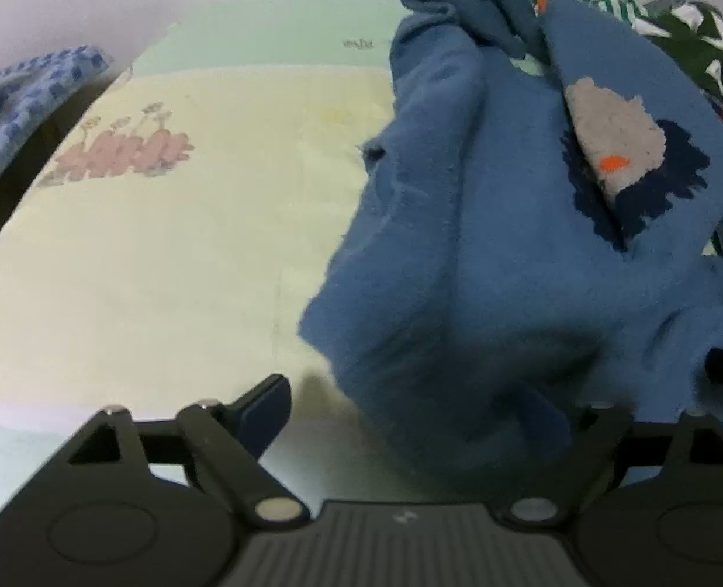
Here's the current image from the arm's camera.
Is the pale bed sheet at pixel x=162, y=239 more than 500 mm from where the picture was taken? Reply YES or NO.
NO
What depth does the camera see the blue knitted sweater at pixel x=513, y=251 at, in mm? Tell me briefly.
The blue knitted sweater at pixel x=513, y=251 appears at a camera distance of 224 mm.
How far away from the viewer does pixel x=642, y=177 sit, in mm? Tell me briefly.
Pixel x=642, y=177 sits 221 mm from the camera.
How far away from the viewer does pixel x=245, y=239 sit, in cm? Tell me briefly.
The depth of pixel x=245, y=239 is 23.4 cm.
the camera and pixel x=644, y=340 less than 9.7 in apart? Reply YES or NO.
YES
